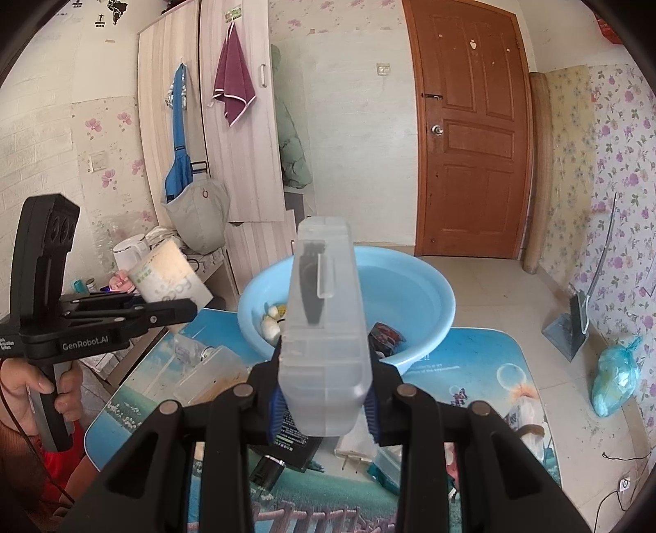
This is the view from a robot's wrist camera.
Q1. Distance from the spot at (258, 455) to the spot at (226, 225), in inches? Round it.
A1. 39 inches

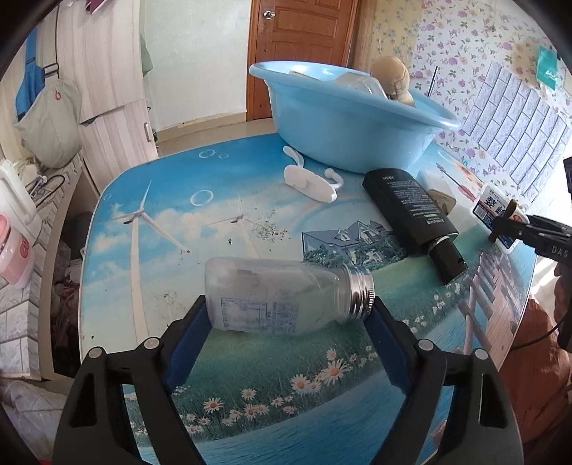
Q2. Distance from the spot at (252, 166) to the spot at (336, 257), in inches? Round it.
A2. 5 inches

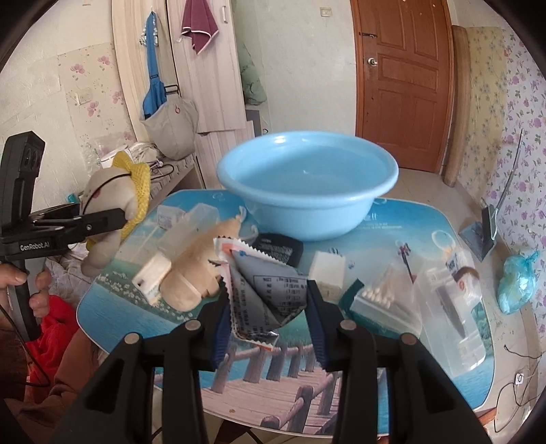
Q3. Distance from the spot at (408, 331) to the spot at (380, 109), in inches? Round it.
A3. 65 inches

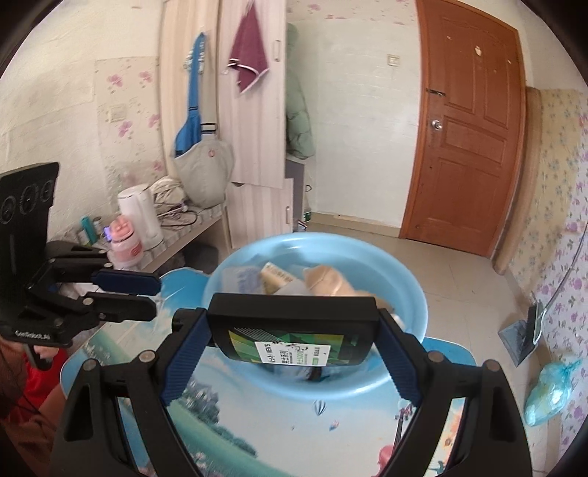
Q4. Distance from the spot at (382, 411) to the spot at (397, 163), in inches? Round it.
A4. 58 inches

